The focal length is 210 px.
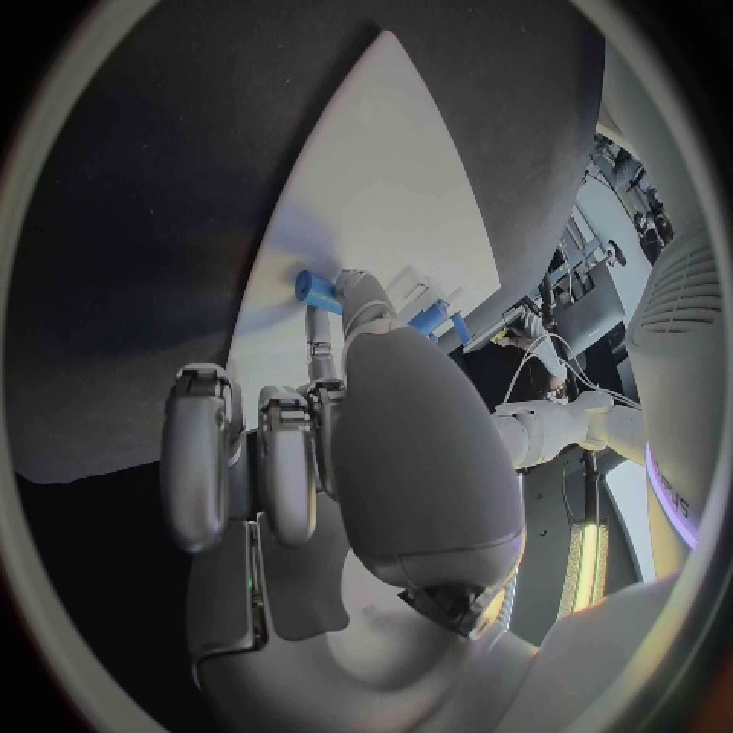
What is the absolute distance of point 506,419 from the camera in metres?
0.33

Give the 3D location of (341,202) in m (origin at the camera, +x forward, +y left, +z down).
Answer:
(0.083, 0.009, -0.060)

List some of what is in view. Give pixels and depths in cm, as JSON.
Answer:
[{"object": "peg", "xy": [318, 292], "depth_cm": 10.9}]

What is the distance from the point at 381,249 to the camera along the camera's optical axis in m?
0.12

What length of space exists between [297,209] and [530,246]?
345mm

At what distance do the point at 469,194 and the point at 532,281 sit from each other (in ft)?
1.77

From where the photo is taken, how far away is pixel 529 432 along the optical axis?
0.31 metres

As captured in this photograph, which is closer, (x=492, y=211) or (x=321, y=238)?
(x=321, y=238)

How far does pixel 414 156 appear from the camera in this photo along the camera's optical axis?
0.247 feet

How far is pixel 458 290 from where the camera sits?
0.765 ft

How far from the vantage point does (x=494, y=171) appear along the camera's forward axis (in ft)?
0.32

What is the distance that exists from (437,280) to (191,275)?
0.648 ft

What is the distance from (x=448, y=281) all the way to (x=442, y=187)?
11.8 centimetres

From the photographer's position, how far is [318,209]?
0.08 metres

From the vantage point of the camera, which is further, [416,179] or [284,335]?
[284,335]

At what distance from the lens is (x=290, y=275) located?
10.5 centimetres

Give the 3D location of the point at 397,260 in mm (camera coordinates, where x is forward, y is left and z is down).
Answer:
(139, -27, -60)

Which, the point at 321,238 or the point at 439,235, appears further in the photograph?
the point at 439,235
